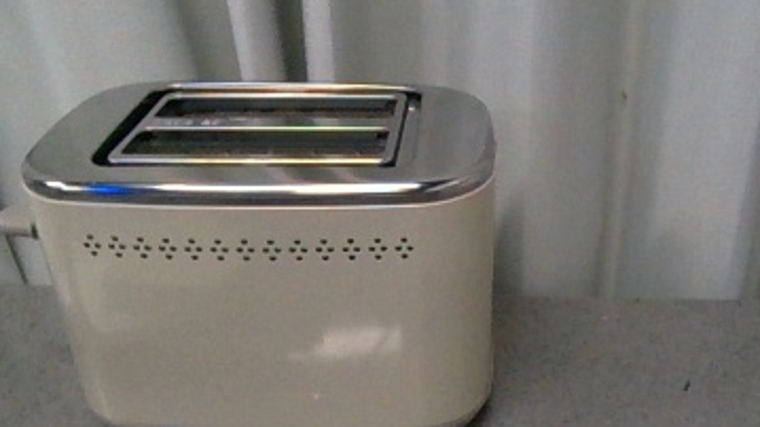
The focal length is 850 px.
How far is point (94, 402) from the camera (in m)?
0.501
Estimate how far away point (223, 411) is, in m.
0.490
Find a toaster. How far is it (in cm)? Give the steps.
Pixel: (272, 250)
Opposite edges: (49, 265), (491, 269)
Apparent size = sqrt((491 - 49)**2 + (269 - 265)**2) = 442 px
Physical size ~ 23.7 cm
Depth = focal length * physical size / apparent size = 850 * 23.7 / 442 = 45.6 cm
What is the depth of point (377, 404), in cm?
48.6
